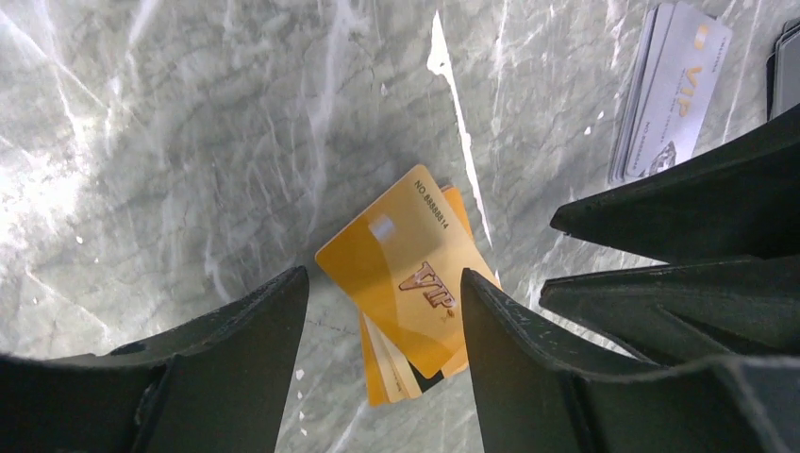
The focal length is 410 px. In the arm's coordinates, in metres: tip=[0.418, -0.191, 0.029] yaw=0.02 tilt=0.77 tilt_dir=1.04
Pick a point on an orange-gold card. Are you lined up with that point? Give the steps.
Orange-gold card: at (398, 255)
Where the gripper would land if lowered vertically: (371, 268)
Error right in the picture ~ 0.012 m
Error up in the picture ~ 0.004 m
Picture right, in the arm's axes = (cos(yaw), sin(yaw)) = (cos(0.02), sin(0.02)) = (1.000, 0.020)
Picture up, in the arm's axes = (-sin(yaw), cos(yaw)) = (-0.020, 1.000)
Move = error right * picture right + error up * picture up = 0.012 * (1.000, 0.020) + 0.004 * (-0.020, 1.000) = (0.012, 0.004) m
Goal = tip + move = (0.418, -0.191) + (0.012, 0.004) = (0.430, -0.187) m
Length of the move = sqrt(0.012**2 + 0.004**2) = 0.013 m
Lined up (within 0.02 m)? 0.013 < 0.02, so yes
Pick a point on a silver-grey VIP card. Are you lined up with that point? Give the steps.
Silver-grey VIP card: at (698, 37)
Where the gripper would land if lowered vertically: (371, 268)
Error right in the picture ~ 0.188 m
Error up in the picture ~ 0.100 m
Picture right, in the arm's axes = (cos(yaw), sin(yaw)) = (cos(0.02), sin(0.02)) = (1.000, 0.020)
Picture up, in the arm's axes = (-sin(yaw), cos(yaw)) = (-0.020, 1.000)
Move = error right * picture right + error up * picture up = 0.188 * (1.000, 0.020) + 0.100 * (-0.020, 1.000) = (0.186, 0.104) m
Goal = tip + move = (0.418, -0.191) + (0.186, 0.104) = (0.604, -0.087) m
Length of the move = sqrt(0.186**2 + 0.104**2) = 0.213 m
Lined up (within 0.02 m)? 0.213 >= 0.02, so no
